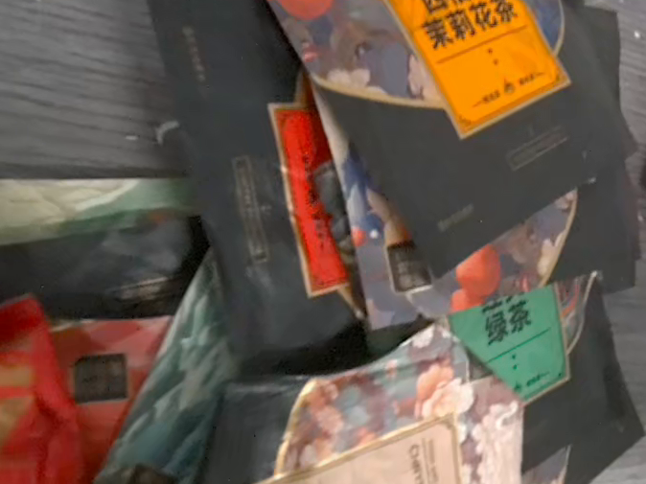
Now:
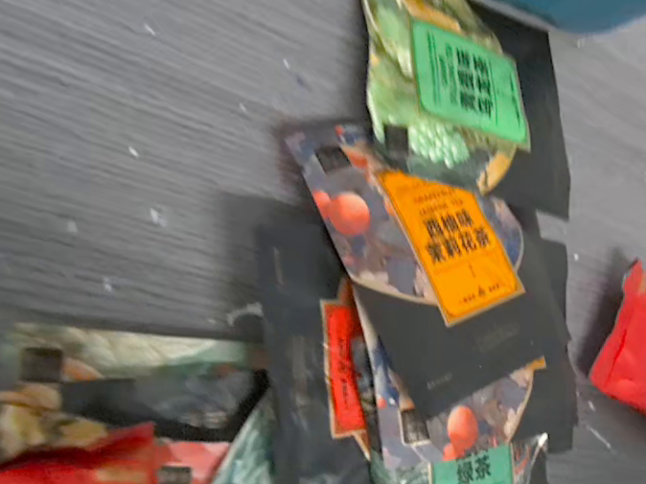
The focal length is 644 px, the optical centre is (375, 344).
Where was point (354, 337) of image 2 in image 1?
[320, 155]
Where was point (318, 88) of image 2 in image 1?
out of view
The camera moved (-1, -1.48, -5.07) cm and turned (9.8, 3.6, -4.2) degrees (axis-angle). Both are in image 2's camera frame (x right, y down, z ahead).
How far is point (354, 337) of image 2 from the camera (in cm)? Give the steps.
Same point in image 1: (320, 155)
Lens distortion: small, but non-square pixels can throw off triangulation
Depth ≈ 19.1 cm
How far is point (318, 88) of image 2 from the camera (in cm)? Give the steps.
Same point in image 1: out of view, so can't triangulate
Depth ≈ 21.0 cm
